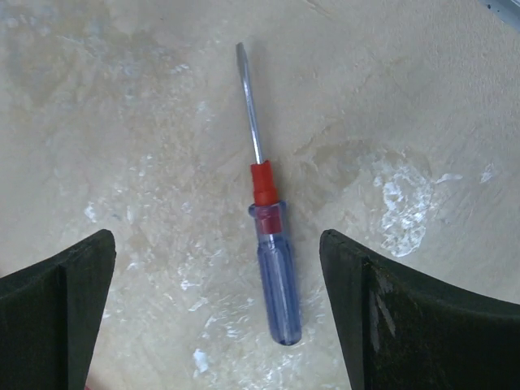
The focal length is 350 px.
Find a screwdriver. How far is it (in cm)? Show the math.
Position in the image: (266, 210)
Endpoints: (247, 60), (285, 344)
Size in the image = √((285 - 247)² + (344 - 60)²) = 287 px
Actual size ≈ 15.6 cm
Depth = focal length · actual size / size in the image = 350 · 15.6 / 287 = 19.0 cm
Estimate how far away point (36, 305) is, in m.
0.086
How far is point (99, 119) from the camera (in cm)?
21.1
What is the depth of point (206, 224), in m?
0.209
